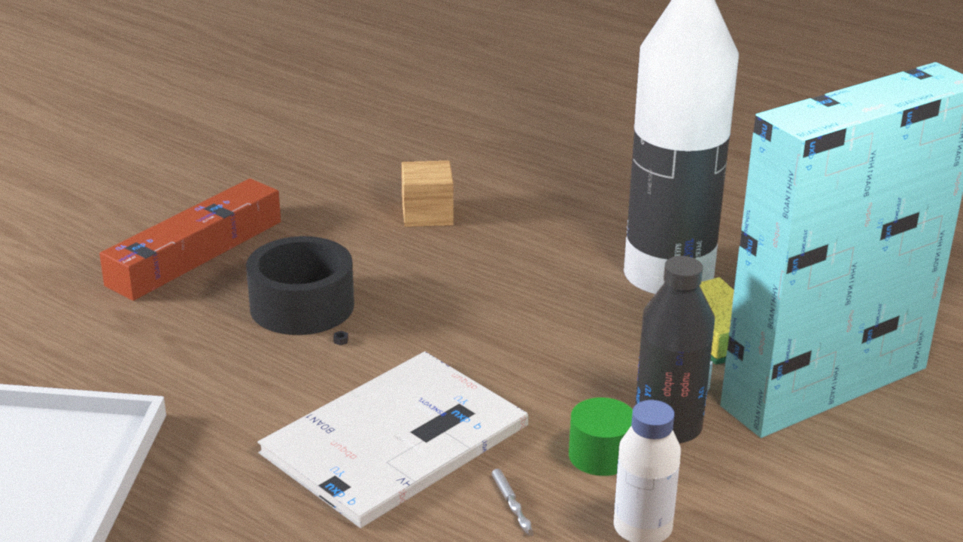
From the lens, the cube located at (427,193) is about 5 feet away.
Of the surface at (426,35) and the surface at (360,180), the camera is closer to the surface at (360,180).
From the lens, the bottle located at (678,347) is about 4 feet away.
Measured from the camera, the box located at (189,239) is 5 feet away.
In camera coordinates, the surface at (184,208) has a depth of 5 feet.
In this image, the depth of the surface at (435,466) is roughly 4 feet.
